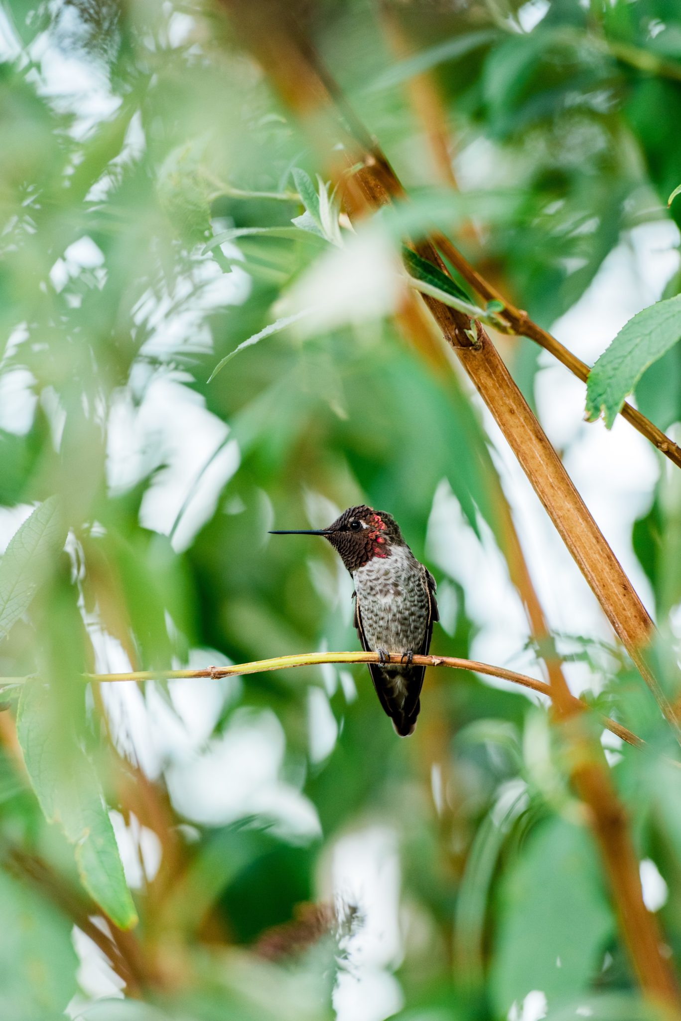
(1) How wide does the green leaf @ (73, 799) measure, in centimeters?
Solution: 1.9 cm.
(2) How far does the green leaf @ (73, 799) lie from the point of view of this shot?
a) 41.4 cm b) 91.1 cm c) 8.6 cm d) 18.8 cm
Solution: a
